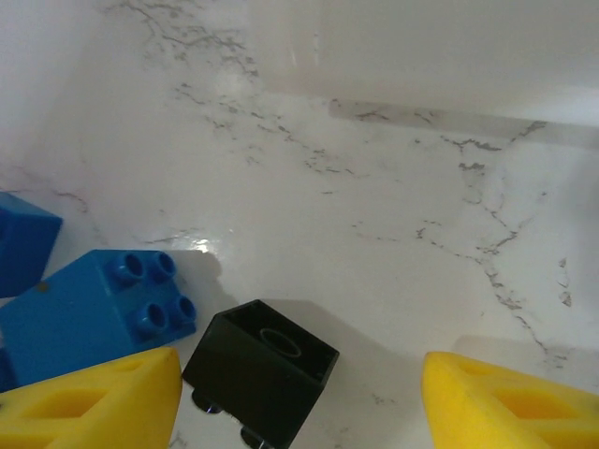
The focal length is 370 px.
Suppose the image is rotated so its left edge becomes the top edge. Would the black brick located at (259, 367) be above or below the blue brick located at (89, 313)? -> Below
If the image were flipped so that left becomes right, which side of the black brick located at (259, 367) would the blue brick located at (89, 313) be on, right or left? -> Right
